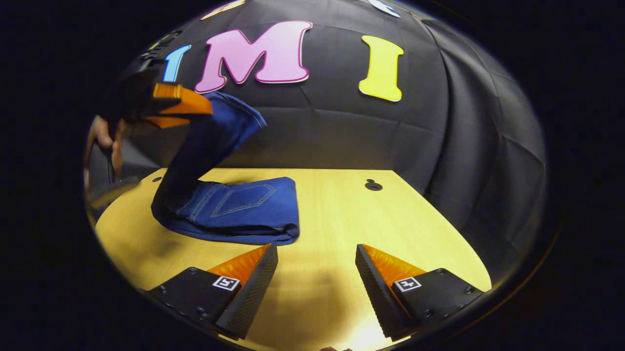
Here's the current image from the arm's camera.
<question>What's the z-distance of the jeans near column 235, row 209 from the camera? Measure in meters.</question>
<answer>About 0.244m</answer>
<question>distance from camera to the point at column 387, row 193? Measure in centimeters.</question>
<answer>About 38.5cm</answer>
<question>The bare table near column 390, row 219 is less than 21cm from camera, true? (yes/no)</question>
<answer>No</answer>
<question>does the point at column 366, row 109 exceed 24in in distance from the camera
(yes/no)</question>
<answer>No</answer>
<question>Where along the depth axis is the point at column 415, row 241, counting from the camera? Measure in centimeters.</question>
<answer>About 22.2cm</answer>
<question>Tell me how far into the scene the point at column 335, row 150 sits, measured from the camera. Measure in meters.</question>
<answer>About 0.489m</answer>
